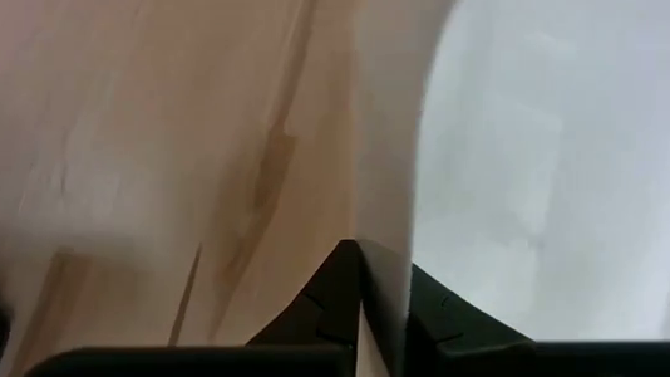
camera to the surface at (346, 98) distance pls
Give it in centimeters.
~16.7 centimeters.
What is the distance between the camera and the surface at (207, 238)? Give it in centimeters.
~14.6 centimeters.
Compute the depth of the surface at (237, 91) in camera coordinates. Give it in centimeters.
~15.2 centimeters.
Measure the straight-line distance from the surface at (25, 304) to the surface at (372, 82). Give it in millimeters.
~143 millimeters.
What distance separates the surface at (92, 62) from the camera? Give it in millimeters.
~136 millimeters.
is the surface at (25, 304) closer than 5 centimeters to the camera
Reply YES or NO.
NO.
